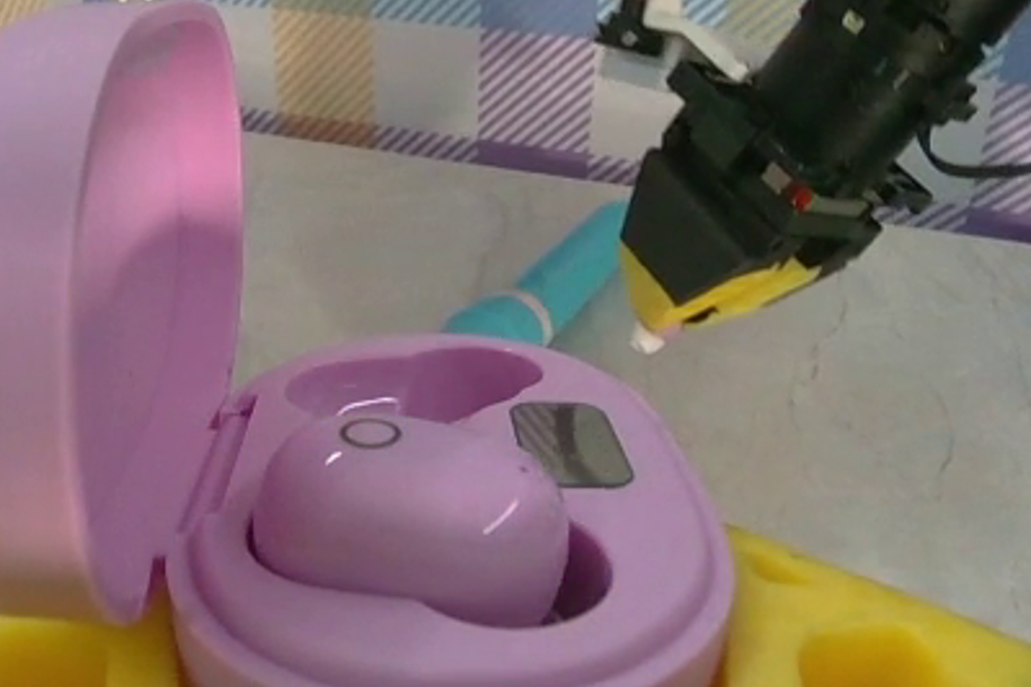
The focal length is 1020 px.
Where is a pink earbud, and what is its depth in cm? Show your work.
Position in the image: (440, 515)
Endpoints: (264, 477), (566, 548)
Apparent size = √((566 - 264)² + (548 - 477)²) = 310 px
Actual size ≈ 2.0 cm
Distance = focal length · actual size / apparent size = 1020 · 2.0 / 310 = 6.6 cm
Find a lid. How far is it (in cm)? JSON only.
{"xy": [65, 357], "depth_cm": 5.1}
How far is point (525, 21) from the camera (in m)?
0.747
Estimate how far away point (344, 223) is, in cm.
63.4
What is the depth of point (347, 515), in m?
0.063
